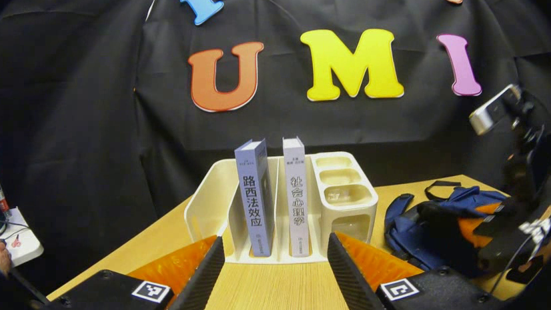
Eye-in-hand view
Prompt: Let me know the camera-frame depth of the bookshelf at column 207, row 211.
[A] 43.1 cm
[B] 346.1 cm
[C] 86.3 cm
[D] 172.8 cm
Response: A

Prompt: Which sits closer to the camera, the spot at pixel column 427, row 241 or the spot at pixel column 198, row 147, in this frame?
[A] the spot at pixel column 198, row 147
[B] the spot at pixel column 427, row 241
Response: B

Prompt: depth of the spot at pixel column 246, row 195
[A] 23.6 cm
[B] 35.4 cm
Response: B

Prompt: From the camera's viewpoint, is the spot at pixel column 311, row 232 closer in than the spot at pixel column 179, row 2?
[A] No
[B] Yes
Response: B

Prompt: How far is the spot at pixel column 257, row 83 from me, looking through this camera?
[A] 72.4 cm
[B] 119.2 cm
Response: A

